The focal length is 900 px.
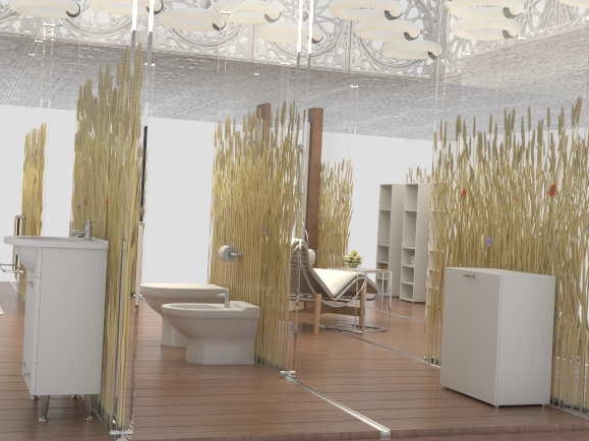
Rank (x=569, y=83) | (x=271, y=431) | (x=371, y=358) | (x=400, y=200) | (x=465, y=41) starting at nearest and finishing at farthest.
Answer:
(x=271, y=431)
(x=569, y=83)
(x=465, y=41)
(x=371, y=358)
(x=400, y=200)

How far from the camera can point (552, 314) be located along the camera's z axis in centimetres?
505

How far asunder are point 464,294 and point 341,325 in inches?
120

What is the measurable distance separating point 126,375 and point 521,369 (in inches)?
88.2

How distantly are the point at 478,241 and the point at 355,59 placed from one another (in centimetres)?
578

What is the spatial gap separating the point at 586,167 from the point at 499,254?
3.04 ft

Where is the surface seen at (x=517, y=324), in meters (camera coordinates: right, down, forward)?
(1.22, 0.57, 4.97)

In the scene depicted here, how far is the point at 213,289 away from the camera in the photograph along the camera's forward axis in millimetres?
6575

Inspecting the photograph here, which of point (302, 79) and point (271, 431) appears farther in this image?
point (302, 79)

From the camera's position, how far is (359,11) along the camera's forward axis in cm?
906

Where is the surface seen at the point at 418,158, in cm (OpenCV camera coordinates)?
(162, -82, 1181)

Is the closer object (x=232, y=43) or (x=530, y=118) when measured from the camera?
(x=530, y=118)

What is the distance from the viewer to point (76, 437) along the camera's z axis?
3848 mm

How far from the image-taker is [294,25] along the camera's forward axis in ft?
18.2

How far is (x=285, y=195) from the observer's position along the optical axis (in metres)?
5.58

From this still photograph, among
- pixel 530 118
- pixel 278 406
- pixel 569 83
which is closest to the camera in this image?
pixel 278 406

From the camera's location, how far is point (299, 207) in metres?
5.54

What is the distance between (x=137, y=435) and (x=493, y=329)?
208 centimetres

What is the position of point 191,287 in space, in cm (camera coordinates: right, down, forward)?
(-76, 49, 663)

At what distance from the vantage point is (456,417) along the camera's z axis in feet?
15.3

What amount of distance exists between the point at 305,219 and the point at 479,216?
5.95 meters

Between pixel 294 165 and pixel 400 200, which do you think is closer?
pixel 294 165

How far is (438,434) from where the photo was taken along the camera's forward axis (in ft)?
14.4
